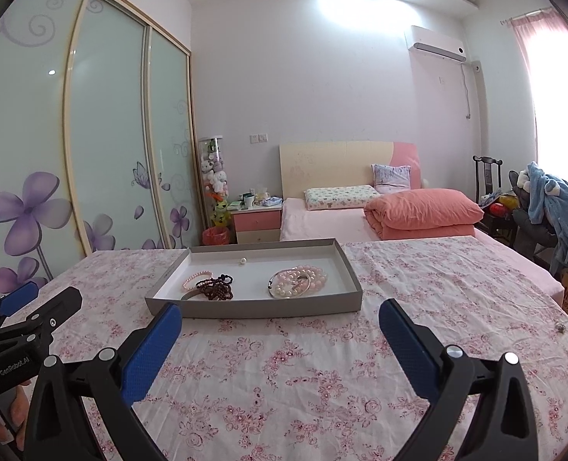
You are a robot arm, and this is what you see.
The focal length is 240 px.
1. Now determine: the orange folded quilt at column 424, row 211 or the bed at column 358, row 219, which is farther from the camera?
bed
2. What's the depth to the shallow grey tray at column 254, row 309? Answer in inches. Digits only.
12.2
3. distance camera the pink nightstand at column 256, row 223
Answer in inches. Digits only.
85.9
4. How far is the single loose pearl at column 244, row 260 from me, looking through this camera? Answer in inches. Digits only.
19.0
5. Would the point at column 395, row 383 be farther from the viewpoint than the point at column 306, row 43?
No
6. Distance of the point at column 135, row 107 from the lens? Answer in inches. Digits only.
50.2
